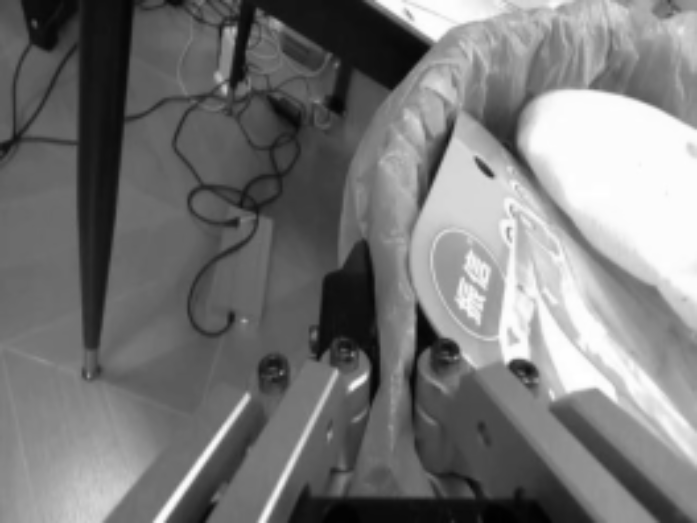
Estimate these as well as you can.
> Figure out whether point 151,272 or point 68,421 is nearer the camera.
point 68,421
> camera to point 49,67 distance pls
101.0 cm
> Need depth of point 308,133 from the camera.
134.0 cm
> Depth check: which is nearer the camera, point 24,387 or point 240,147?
point 24,387
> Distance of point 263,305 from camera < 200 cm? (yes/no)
yes
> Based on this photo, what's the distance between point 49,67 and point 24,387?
72.5 cm
